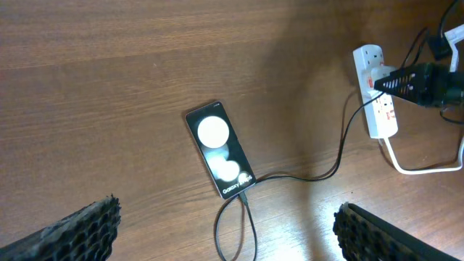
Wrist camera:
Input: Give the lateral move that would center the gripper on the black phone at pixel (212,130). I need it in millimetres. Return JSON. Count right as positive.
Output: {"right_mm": -36}
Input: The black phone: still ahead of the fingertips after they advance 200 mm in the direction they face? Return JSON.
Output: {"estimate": true}
